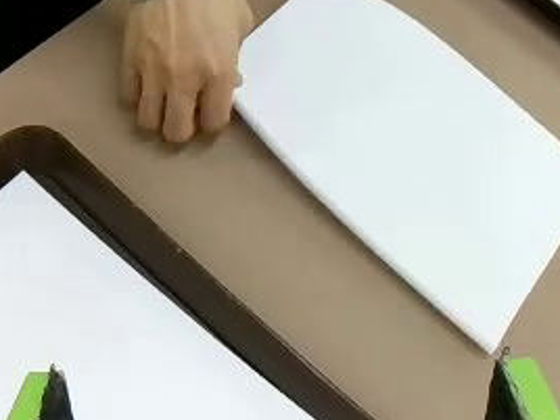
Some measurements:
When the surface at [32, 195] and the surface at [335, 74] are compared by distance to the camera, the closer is the surface at [32, 195].
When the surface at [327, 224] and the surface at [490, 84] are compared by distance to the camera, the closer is the surface at [327, 224].
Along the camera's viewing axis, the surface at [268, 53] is 591 mm out.
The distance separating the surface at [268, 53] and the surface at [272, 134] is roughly 78 mm.
